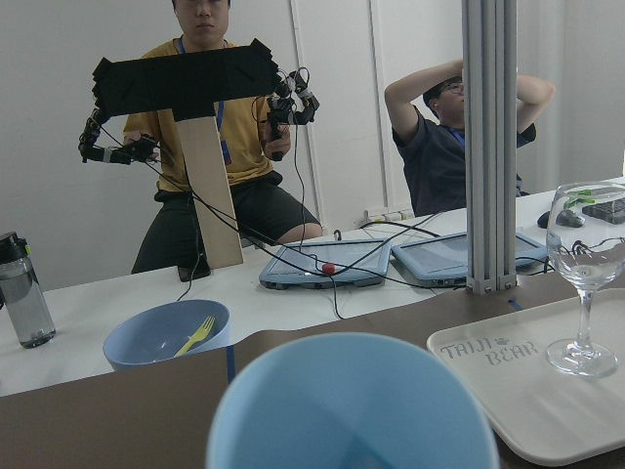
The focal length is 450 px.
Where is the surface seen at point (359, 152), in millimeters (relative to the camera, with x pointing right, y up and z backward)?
(265, 476, -2568)

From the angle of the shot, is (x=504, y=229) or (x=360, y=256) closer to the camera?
(x=504, y=229)

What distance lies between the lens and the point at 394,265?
3.500 ft

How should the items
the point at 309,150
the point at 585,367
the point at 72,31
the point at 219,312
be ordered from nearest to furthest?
the point at 585,367
the point at 219,312
the point at 72,31
the point at 309,150

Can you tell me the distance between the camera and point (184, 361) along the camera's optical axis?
0.613 metres

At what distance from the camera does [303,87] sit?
1211 millimetres

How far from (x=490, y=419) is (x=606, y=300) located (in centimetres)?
30.5

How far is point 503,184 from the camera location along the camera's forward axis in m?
0.629

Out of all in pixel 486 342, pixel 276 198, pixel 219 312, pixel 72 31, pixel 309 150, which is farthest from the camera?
pixel 309 150

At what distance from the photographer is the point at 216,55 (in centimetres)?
107.1

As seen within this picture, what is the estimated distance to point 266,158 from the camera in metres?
1.725

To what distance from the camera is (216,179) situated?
1.158m

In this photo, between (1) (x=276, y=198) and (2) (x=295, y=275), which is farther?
(1) (x=276, y=198)

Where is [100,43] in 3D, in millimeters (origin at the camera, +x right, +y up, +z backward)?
(-996, 906, -2120)

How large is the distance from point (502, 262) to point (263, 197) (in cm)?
100.7

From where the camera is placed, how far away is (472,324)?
1.892ft

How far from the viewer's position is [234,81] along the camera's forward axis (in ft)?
3.606

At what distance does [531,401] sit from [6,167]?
2.456 m

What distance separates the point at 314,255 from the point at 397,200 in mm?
1680

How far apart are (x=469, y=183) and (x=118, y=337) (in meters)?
0.588

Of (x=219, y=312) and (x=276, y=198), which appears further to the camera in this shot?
(x=276, y=198)

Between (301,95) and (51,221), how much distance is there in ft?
5.582

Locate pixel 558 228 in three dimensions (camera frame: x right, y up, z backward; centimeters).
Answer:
(24.5, 0.9, -45.4)
